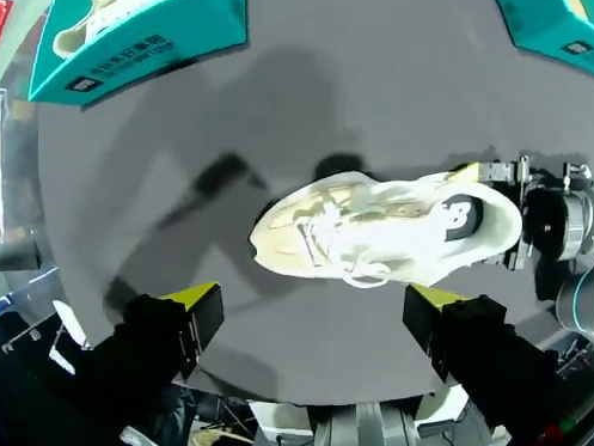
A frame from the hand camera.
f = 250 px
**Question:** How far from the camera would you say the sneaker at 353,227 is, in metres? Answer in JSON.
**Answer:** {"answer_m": 0.224}

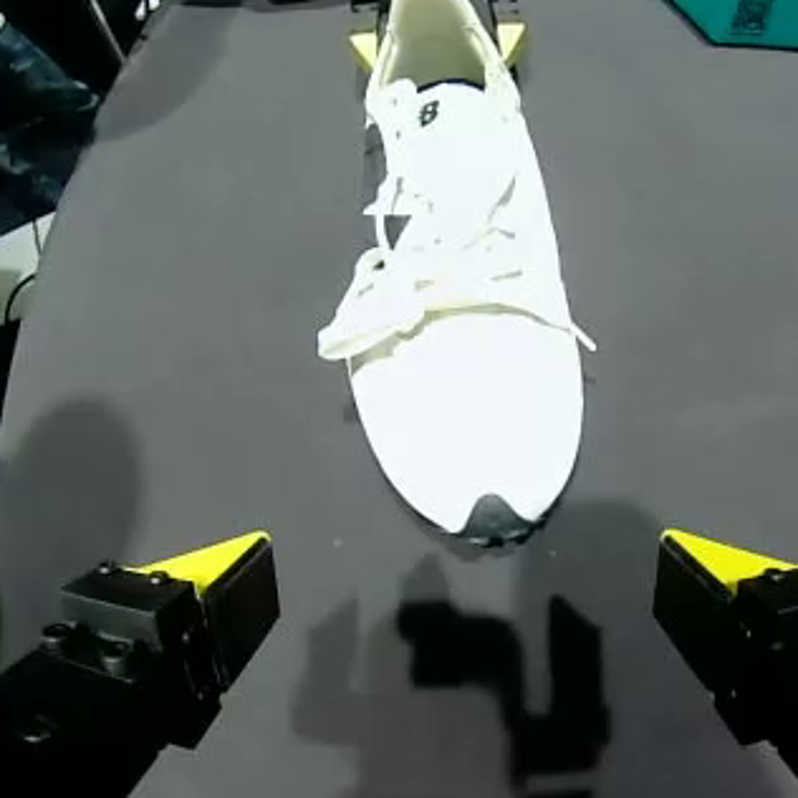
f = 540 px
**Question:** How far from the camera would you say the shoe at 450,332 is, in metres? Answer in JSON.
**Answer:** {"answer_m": 0.208}

